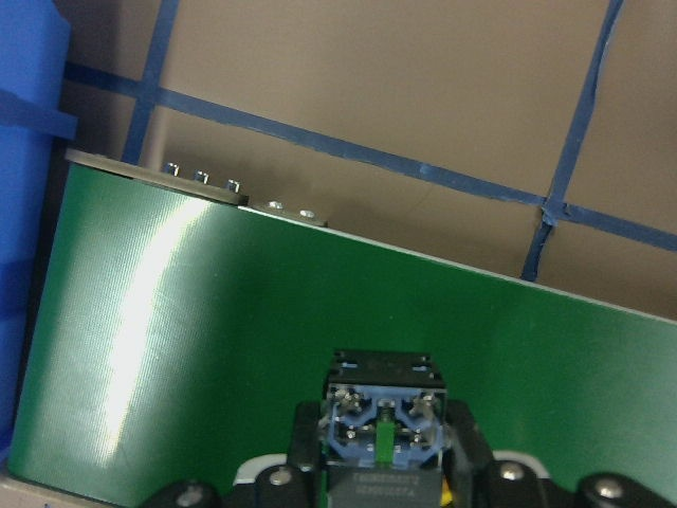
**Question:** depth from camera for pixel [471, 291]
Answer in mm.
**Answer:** Approx. 213 millimeters.

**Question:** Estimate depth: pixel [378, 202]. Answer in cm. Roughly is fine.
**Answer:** Approx. 28 centimeters.

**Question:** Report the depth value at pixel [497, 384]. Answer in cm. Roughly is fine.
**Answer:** Approx. 22 centimeters.

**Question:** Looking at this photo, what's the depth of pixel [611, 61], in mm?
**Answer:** Approx. 269 millimeters.

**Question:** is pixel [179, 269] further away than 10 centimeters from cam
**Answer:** Yep.

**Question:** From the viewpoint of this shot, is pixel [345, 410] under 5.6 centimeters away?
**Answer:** Nope.

